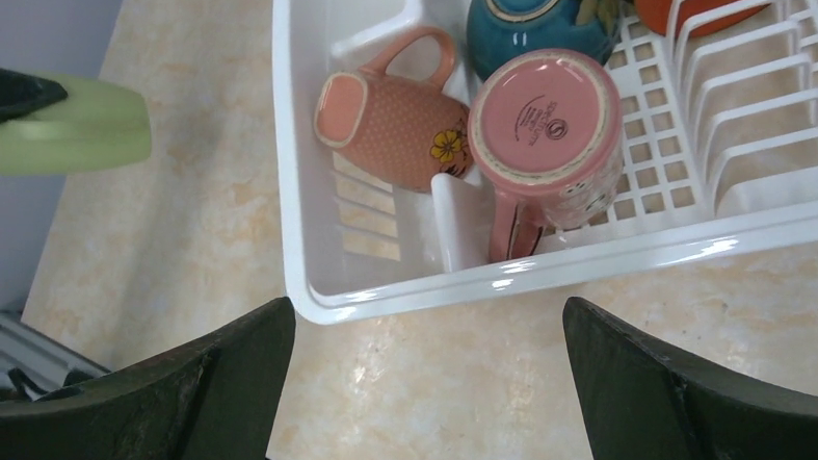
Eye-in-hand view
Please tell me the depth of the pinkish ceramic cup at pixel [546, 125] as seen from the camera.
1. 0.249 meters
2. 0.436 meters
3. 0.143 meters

1.

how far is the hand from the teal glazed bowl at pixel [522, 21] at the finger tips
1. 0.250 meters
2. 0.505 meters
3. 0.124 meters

1.

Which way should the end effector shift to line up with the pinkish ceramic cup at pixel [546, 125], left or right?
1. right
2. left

1.

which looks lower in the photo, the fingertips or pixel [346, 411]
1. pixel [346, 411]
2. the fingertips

1.

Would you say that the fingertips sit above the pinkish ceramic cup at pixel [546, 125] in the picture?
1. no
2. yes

1.

